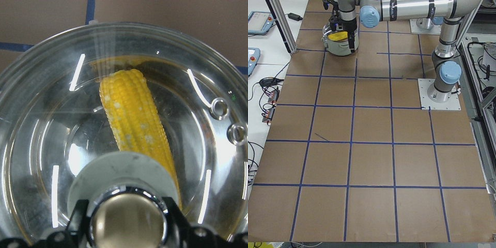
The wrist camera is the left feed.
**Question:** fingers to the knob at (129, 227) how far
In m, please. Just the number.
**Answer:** 0.039

